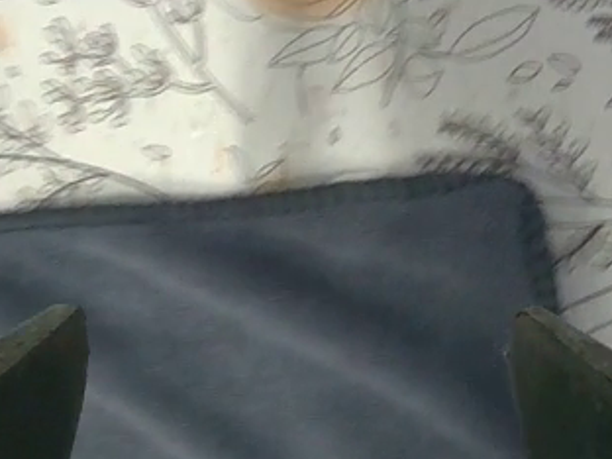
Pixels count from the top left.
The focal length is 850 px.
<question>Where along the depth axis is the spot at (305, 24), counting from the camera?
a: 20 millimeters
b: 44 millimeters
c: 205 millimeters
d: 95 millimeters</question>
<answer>c</answer>
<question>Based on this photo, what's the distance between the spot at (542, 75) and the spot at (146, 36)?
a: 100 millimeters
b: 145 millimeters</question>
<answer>a</answer>
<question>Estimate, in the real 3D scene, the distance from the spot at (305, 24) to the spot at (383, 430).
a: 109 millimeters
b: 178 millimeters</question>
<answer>a</answer>
